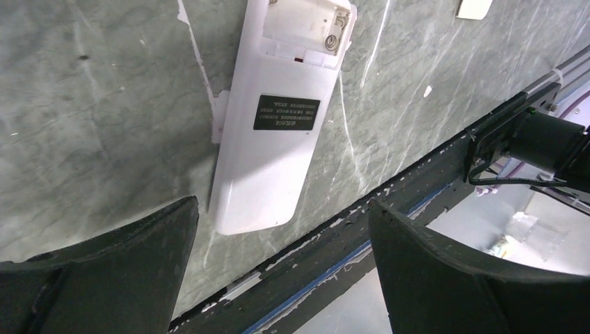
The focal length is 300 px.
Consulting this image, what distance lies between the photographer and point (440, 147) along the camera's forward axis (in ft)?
1.025

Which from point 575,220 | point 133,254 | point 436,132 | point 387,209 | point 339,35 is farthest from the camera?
point 575,220

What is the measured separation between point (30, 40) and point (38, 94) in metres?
0.018

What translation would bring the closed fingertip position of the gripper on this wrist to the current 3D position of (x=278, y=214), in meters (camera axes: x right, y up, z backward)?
(-0.003, -0.010, -0.033)

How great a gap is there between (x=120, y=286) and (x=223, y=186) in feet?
0.242

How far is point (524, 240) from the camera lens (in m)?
0.728

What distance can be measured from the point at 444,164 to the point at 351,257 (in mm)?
147

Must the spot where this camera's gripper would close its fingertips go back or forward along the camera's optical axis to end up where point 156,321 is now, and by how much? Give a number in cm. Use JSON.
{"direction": "back", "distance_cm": 4.3}

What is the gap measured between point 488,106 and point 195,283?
0.341m

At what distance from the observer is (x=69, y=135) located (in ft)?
0.379

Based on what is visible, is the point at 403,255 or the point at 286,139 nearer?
the point at 403,255

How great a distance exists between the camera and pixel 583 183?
318mm

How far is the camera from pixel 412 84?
0.747 feet

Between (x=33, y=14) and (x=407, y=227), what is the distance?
14.0 cm

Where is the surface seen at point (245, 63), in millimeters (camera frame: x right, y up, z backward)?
(-21, 45, -129)

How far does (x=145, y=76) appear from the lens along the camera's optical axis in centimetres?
12.1

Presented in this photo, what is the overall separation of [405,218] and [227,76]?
10.0cm

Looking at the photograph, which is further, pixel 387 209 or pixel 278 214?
pixel 278 214

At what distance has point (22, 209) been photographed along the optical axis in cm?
11.8

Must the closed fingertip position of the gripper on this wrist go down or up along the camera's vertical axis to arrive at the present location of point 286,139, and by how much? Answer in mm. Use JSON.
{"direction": "up", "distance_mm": 33}

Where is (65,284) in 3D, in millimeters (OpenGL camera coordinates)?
(-49, -25, -64)

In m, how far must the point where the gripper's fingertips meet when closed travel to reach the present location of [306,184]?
0.064

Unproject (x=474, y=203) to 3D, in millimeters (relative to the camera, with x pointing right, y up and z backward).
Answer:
(279, -53, -460)

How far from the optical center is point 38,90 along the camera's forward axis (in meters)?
0.104

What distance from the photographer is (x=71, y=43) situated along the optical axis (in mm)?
103

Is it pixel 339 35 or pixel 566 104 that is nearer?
pixel 339 35

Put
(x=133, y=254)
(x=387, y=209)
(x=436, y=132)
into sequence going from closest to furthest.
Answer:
(x=133, y=254) → (x=387, y=209) → (x=436, y=132)
